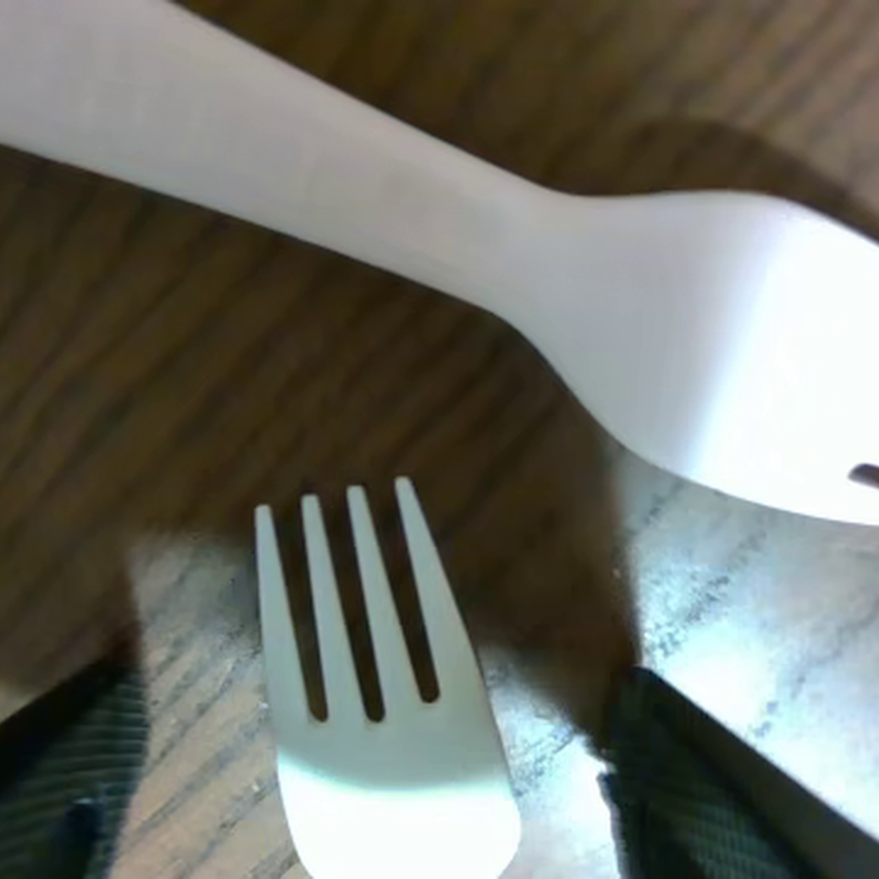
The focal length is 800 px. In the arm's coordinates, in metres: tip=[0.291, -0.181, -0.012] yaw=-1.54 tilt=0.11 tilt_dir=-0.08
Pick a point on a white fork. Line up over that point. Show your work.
White fork: at (394, 782)
Going straight down, the gripper lands at: (367, 726)
Gap right in the picture ~ 0.003 m
Gap up in the picture ~ -0.003 m
Picture right, in the arm's axes = (cos(yaw), sin(yaw)) = (cos(-1.54), sin(-1.54)) = (0.031, -1.000)
Picture up, in the arm's axes = (-sin(yaw), cos(yaw)) = (1.000, 0.031)
Move = gap right * picture right + gap up * picture up = 0.003 * (0.031, -1.000) + (-0.003) * (1.000, 0.031) = (-0.003, -0.003) m
New position = tip + move = (0.291, -0.181) + (-0.003, -0.003) = (0.288, -0.184) m
Distance to move = sqrt((-0.003)**2 + (-0.003)**2) = 0.004 m
Lined up already (within 0.02 m)? 0.004 < 0.02, so yes
